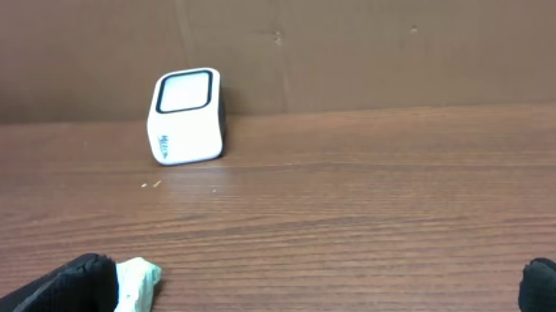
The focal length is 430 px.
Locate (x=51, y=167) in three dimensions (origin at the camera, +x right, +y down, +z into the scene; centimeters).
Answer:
(-30.8, 1.5, 61.5)

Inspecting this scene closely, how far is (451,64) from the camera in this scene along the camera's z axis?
0.56 meters

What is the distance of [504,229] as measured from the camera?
35.4 centimetres

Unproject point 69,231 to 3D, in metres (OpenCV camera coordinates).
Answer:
(-0.213, 0.077, 0.467)

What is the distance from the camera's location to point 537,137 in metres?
0.47

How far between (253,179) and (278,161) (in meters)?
0.04

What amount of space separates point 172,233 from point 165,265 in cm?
4.7

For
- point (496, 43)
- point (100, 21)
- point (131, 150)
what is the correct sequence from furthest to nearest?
point (100, 21)
point (131, 150)
point (496, 43)

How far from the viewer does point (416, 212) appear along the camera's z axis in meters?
0.40

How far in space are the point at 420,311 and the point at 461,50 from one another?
380mm

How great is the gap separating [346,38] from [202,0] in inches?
8.42

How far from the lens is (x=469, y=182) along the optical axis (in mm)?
423

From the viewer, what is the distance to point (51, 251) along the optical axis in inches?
17.43

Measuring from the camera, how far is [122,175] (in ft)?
1.84

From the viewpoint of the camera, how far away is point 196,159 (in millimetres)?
557

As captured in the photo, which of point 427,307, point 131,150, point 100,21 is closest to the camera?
point 427,307

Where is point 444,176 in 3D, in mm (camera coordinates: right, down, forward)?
(176, 22, 437)

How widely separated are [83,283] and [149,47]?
63.1 cm

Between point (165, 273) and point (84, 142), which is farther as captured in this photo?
point (84, 142)

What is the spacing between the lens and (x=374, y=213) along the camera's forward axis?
406 mm

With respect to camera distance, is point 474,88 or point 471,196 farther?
point 474,88

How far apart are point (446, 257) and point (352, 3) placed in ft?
1.18

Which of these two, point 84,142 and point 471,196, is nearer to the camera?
point 471,196
